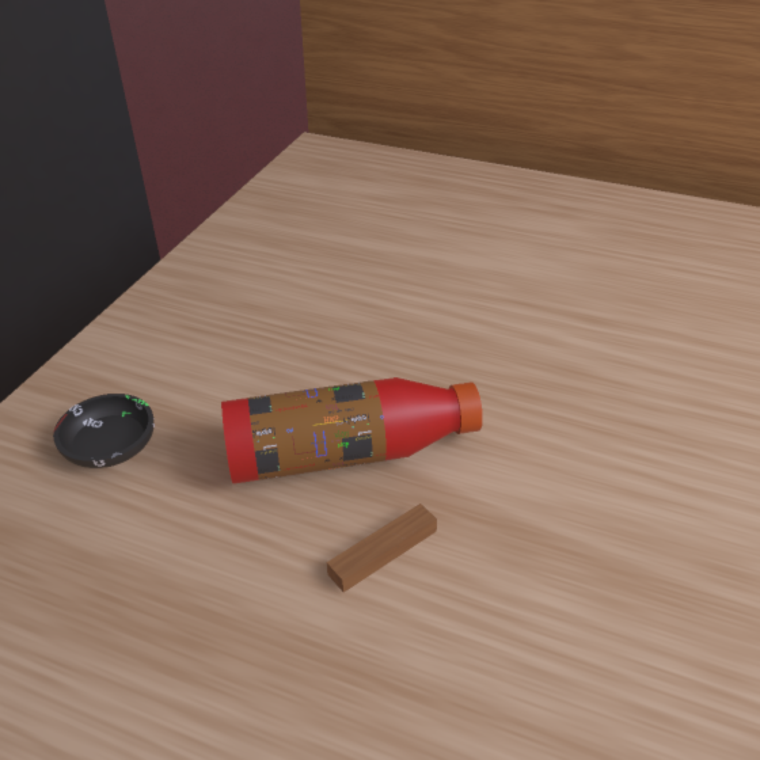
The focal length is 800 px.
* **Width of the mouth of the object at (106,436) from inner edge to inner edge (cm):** 5.3
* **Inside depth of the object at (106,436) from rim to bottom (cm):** 1.1
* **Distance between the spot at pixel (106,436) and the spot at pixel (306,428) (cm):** 13.8
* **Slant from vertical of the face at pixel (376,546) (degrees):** 90
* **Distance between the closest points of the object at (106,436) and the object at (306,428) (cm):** 4.6
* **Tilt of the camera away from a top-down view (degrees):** 49
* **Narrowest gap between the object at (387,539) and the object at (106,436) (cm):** 14.1
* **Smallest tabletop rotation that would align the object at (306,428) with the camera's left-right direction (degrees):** 12
